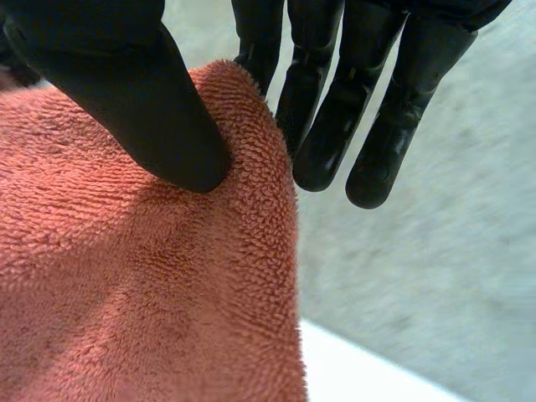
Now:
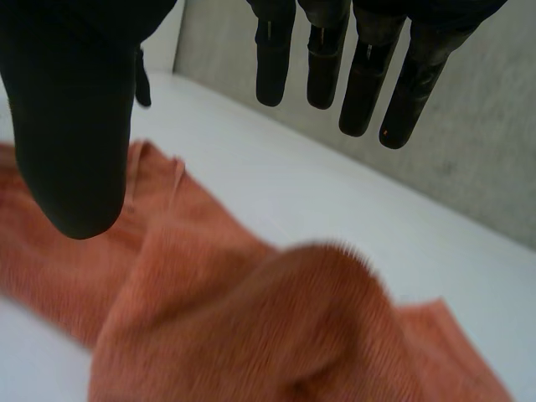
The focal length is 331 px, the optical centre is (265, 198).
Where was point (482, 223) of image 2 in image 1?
[452, 391]
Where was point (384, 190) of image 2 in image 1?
[330, 359]
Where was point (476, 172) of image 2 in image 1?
[431, 327]
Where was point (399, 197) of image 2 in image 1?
[350, 367]
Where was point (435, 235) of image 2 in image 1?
out of view
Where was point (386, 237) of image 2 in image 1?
out of view
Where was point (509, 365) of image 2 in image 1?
out of view
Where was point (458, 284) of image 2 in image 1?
out of view
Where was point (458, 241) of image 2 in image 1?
out of view
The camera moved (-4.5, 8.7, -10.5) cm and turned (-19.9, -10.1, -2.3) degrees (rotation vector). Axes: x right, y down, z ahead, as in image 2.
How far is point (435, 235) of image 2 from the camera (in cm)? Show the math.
In image 1: out of view, so can't triangulate
Estimated depth ~ 54.8 cm
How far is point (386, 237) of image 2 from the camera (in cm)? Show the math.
In image 1: out of view, so can't triangulate
Estimated depth ~ 49.2 cm
